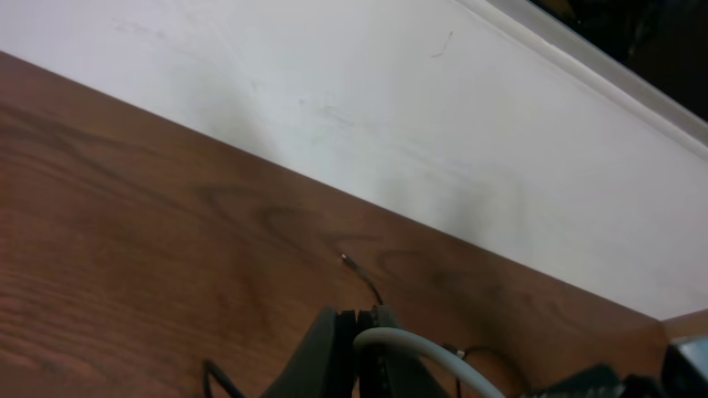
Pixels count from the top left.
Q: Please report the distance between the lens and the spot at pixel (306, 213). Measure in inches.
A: I'd say 22.7 in.
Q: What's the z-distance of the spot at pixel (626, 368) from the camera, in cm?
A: 73.9 cm.
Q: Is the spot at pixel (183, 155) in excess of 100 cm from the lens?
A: No
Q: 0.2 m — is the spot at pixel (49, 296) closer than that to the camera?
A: No
